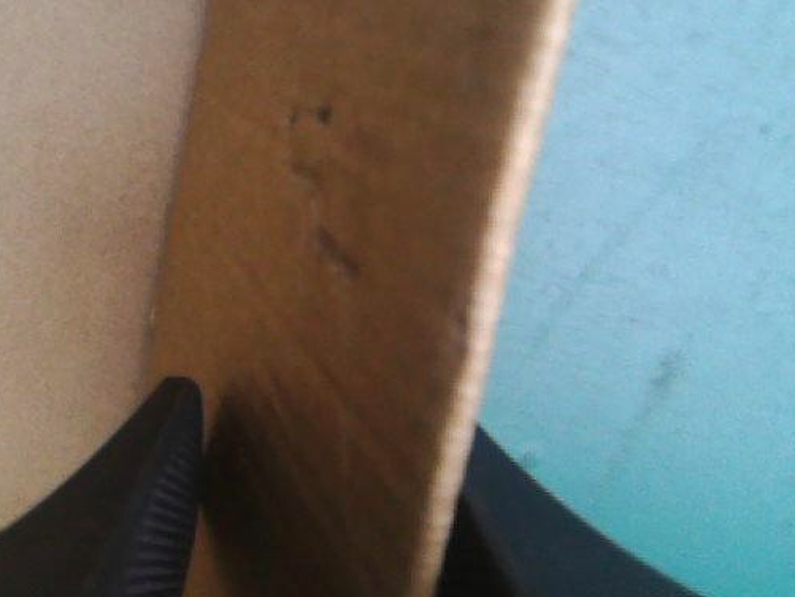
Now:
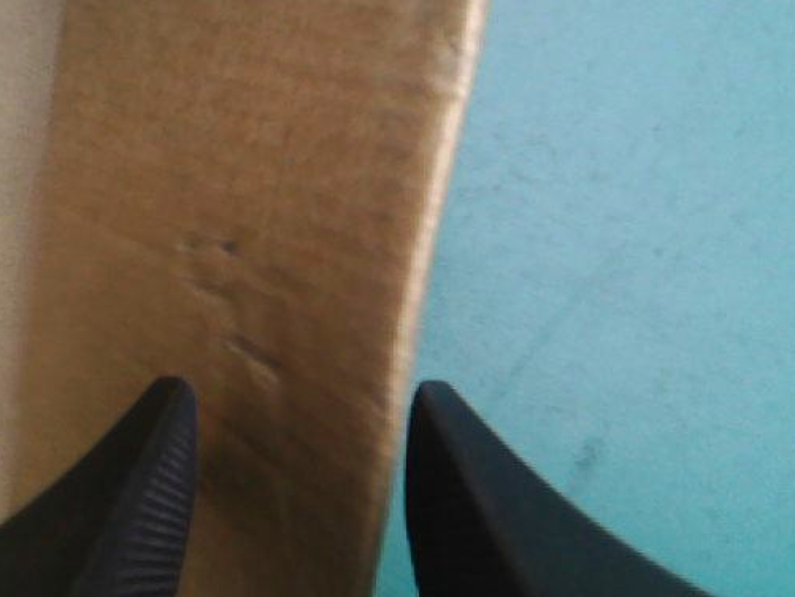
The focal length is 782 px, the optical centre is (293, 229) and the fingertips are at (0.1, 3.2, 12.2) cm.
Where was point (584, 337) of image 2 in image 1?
[669, 235]
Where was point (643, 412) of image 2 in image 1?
[733, 322]
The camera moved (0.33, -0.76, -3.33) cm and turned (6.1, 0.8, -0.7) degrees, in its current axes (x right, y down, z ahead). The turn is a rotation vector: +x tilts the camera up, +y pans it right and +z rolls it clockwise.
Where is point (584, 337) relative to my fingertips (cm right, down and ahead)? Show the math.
Same point in image 1: (669, 235)
Lens distortion: small
Without the rotation = (669, 235) rotated by (-6.1, -0.8, 0.7) degrees = (658, 323)
Disparity in x = 658 - 584 = 74 px
Pixels from centre = 658 - 293 = 365 px
Depth = (focal length * move right - pixels from centre * move ahead) / disparity = (782 * 0.33 - 365 * (-3.33)) / 74 = (258.06 - (-1215.45)) / 74 = 1473.51 / 74 = 19.9 cm
Right of the camera = (x - centre x) * depth / focal length = (584 - 293) * 19.9 / 782 = 7.4 cm
Down from the camera = (y - centre y) * depth / focal length = (337 - 229) * 19.9 / 782 = 2.7 cm
Offset = (right, down, depth) - fingertips = (7.4, 2.7, 19.9) - (0.1, 3.2, 12.2) = (7.3, -0.5, 7.7) cm
Is that point where the fingertips would close? no
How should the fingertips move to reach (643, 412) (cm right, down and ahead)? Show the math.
Same point in image 1: (733, 322)
Lens distortion: small
Without the rotation = (733, 322) rotated by (-6.1, -0.8, 0.7) degrees = (725, 412)
Disparity in x = 725 - 643 = 82 px
Pixels from centre = 725 - 293 = 432 px
Depth = (focal length * move right - pixels from centre * move ahead) / disparity = (782 * 0.33 - 432 * (-3.33)) / 82 = (258.06 - (-1438.56)) / 82 = 1696.62 / 82 = 20.7 cm
Right of the camera = (x - centre x) * depth / focal length = (643 - 293) * 20.7 / 782 = 9.3 cm
Down from the camera = (y - centre y) * depth / focal length = (412 - 229) * 20.7 / 782 = 4.8 cm
Offset = (right, down, depth) - fingertips = (9.3, 4.8, 20.7) - (0.1, 3.2, 12.2) = (9.2, 1.6, 8.5) cm
Is that point where the fingertips would close? no
